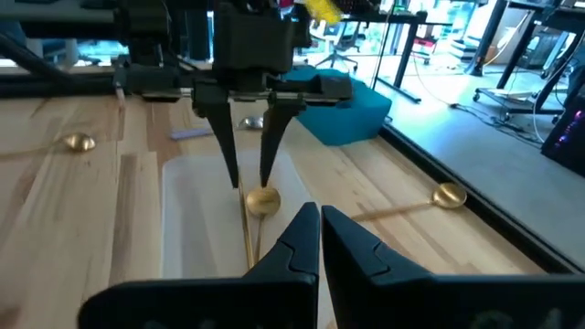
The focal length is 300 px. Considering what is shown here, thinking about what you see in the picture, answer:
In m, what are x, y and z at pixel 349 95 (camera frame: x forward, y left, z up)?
(0.261, -0.045, 0.061)

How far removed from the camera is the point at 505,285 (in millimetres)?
35

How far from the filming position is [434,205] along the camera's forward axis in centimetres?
38.6

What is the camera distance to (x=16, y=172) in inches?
13.91

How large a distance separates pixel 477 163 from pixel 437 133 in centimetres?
44.8

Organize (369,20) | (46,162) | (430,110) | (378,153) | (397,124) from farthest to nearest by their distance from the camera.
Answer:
(430,110)
(397,124)
(369,20)
(378,153)
(46,162)

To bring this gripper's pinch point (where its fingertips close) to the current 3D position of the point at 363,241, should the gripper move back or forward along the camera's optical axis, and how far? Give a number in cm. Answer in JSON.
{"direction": "back", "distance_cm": 3.5}

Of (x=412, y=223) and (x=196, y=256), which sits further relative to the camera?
(x=412, y=223)

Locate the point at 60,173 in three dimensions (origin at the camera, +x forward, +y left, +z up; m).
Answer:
(0.360, 0.293, -0.011)

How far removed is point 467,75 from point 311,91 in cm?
445.2

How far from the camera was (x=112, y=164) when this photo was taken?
38.6 centimetres

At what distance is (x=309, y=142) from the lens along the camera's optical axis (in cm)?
48.8

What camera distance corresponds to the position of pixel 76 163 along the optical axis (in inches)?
14.96

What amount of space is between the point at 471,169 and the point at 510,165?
36.6 centimetres

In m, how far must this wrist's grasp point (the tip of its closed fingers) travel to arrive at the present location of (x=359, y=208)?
0.266

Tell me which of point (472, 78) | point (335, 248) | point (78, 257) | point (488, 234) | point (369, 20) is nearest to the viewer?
point (335, 248)

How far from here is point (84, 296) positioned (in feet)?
0.789

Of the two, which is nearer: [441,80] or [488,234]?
[488,234]

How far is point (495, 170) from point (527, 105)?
4.301ft

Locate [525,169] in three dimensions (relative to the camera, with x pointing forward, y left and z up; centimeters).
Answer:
(220.0, -170.1, -3.9)

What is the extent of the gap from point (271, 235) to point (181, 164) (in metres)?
0.175

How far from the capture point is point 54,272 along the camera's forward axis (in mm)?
254

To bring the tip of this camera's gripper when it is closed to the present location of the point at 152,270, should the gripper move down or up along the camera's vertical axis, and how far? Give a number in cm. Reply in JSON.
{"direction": "down", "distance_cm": 7.7}

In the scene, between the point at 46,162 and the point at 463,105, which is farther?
the point at 463,105

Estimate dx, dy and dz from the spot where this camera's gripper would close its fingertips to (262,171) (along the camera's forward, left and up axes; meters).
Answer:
(0.158, 0.043, 0.012)

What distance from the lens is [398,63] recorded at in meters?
3.518

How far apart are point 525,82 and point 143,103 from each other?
14.246 ft
